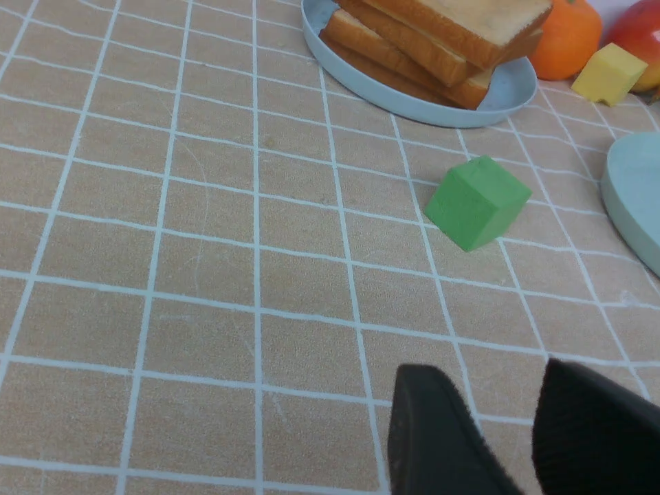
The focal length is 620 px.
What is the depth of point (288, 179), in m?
0.333
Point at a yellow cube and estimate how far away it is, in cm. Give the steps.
Position in the image: (614, 69)
Opposite edges: (588, 62), (629, 89)
Size in the image = √((629 − 588)² + (89 − 62)²) = 49 px
Real size ≈ 3.8 cm
Distance from the camera = focal length × real size ÷ size in the image = 620 × 3.8 ÷ 49 = 48.1 cm
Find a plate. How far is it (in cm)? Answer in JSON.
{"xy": [644, 183], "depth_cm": 42.6}
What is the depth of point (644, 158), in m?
0.446
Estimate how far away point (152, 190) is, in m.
0.301
